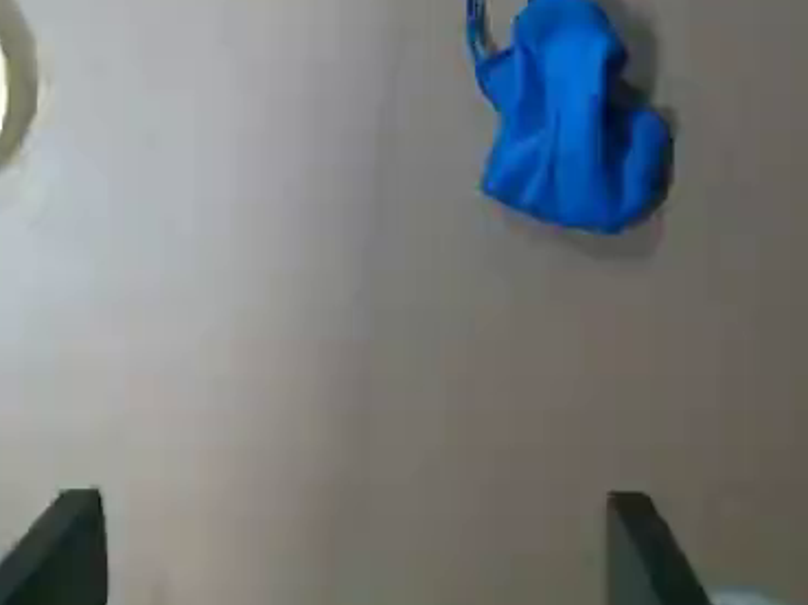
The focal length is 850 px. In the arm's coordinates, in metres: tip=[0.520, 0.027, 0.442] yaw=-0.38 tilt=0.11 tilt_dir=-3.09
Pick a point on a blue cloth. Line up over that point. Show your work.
Blue cloth: at (583, 154)
Where the gripper would land: (462, 179)
Gap right in the image ≈ 0.079 m
Gap up in the image ≈ 0.021 m
Image right, in the arm's axes = (cos(yaw), sin(yaw)) = (cos(-0.38), sin(-0.38)) = (0.929, -0.371)
Image up, in the arm's axes = (-sin(yaw), cos(yaw)) = (0.371, 0.929)
Move = gap right × image right + gap up × image up = 0.079 × (0.929, -0.371) + 0.021 × (0.371, 0.929) = (0.081, -0.010) m
New position = tip + move = (0.520, 0.027) + (0.081, -0.010) = (0.601, 0.017) m
Distance to move = √(0.081² + (-0.010)²) = 0.082 m
Lined up to begin with (within 0.02 m)? 0.082 ≥ 0.02, so no
